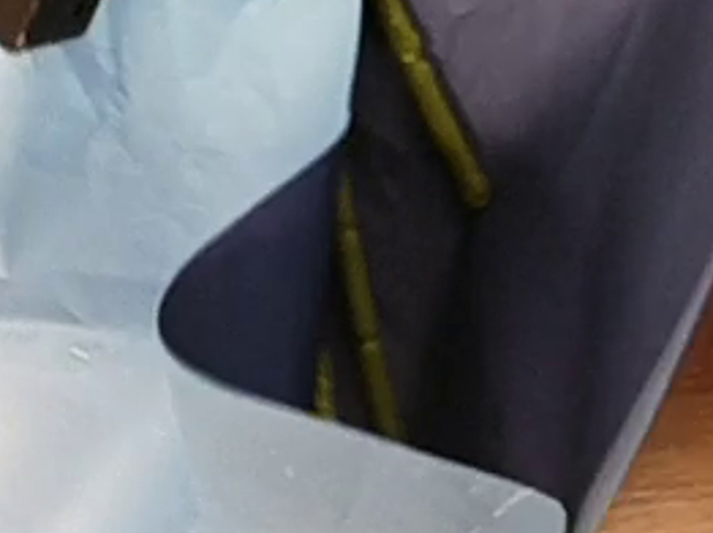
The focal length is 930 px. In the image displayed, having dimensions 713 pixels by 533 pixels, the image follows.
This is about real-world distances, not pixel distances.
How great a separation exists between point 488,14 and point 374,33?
0.025 meters

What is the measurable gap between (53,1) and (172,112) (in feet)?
0.195

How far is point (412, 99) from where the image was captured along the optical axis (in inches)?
7.58

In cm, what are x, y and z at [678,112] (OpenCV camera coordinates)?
(6.7, -3.2, 18.3)

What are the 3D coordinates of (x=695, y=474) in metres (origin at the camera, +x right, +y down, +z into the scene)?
(0.071, 0.046, 0.185)

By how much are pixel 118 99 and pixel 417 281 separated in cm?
7.3

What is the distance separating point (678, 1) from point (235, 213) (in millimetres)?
106

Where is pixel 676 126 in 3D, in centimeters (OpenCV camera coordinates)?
(6.6, -2.9, 18.2)

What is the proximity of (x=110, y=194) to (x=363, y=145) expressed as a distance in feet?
0.177

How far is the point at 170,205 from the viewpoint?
185 millimetres

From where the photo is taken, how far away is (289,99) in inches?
7.12

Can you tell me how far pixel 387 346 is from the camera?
19.2 cm

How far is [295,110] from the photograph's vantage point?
0.181 m

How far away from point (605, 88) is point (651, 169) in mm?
21

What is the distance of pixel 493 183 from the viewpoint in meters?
0.191

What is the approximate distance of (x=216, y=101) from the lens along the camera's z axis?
18.5 cm

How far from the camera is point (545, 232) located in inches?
7.38

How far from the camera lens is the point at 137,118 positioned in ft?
0.614
